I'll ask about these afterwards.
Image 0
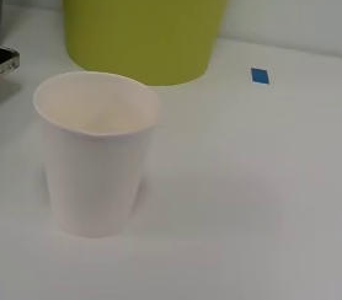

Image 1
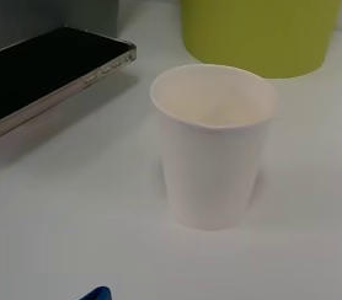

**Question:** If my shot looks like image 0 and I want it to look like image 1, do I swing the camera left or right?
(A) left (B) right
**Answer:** (A)

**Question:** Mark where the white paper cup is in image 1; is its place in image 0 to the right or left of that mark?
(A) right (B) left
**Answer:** (B)

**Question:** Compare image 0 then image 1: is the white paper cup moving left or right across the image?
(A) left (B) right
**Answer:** (B)

